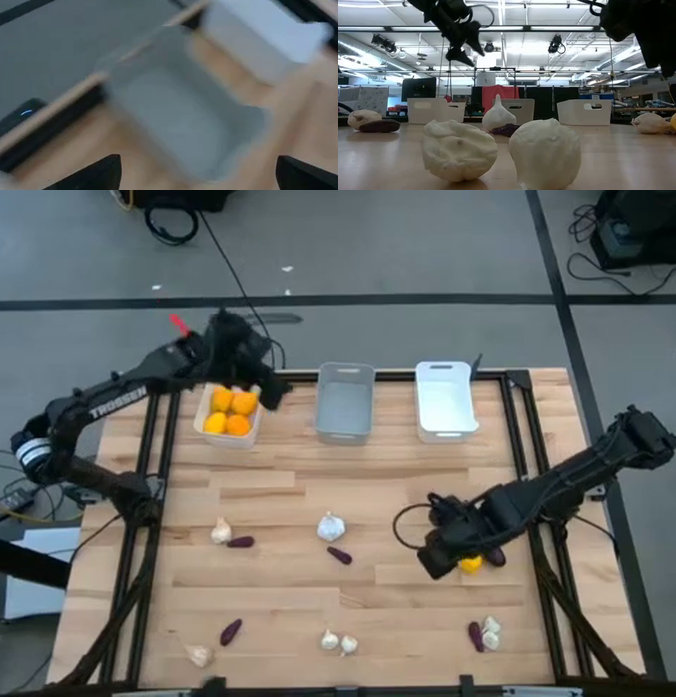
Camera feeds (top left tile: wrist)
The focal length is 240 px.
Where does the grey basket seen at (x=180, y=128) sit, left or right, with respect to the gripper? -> left
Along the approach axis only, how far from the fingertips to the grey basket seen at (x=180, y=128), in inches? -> 9.4 in
